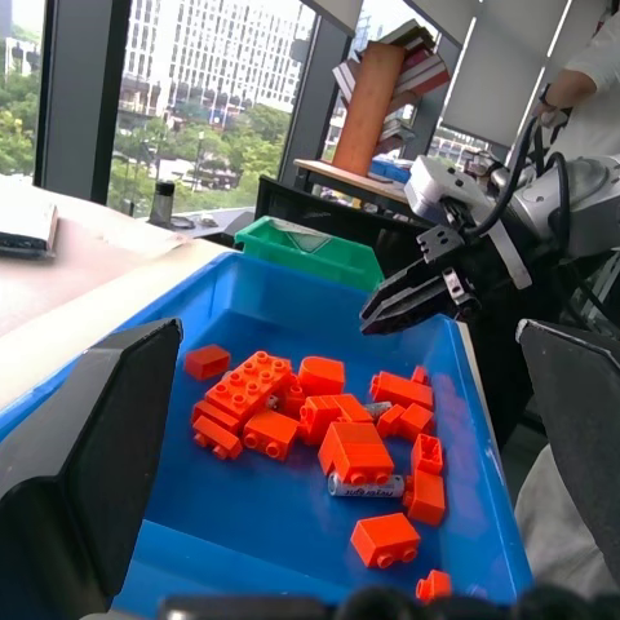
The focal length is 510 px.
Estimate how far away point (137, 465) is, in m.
0.08
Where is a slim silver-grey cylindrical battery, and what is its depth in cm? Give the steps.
Location: (394, 487)
Edge pixels: (328, 484), (403, 487)
Size in pixels = sqrt((403 - 328)^2 + (487 - 484)^2) = 75 px
True size ≈ 4.2 cm
Depth = focal length * true size / size in pixels = 510 * 4.2 / 75 = 28.6 cm
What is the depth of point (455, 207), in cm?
33.1
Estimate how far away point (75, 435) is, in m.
0.06
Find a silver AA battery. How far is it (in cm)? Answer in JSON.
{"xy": [375, 407], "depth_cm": 34.8}
